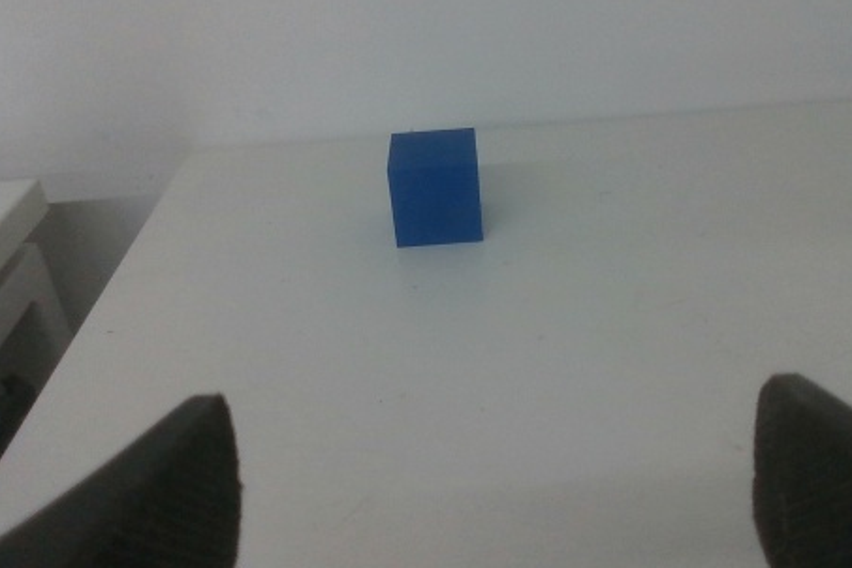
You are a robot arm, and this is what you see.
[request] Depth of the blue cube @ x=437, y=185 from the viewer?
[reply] 472 mm
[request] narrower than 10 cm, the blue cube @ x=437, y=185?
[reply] yes
